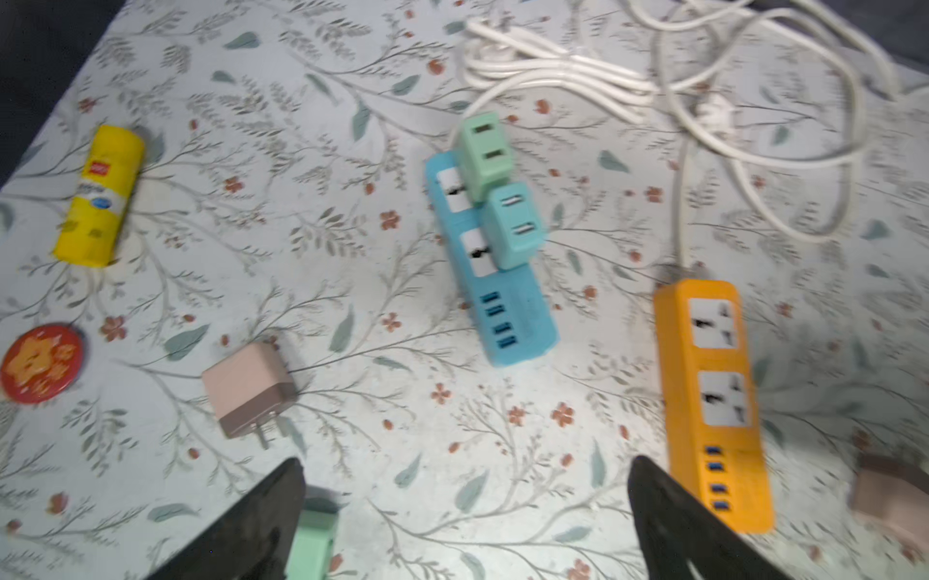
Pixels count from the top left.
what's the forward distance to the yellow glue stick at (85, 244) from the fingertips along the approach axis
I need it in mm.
Roughly 157 mm.
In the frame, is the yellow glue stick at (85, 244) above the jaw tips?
Yes.
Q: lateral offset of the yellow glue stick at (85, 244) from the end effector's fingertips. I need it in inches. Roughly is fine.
Best guess: 10 in left.
